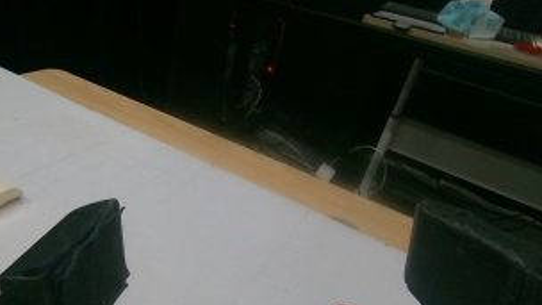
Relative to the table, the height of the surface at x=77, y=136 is 0.0 cm.
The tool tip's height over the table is 15.1 cm.
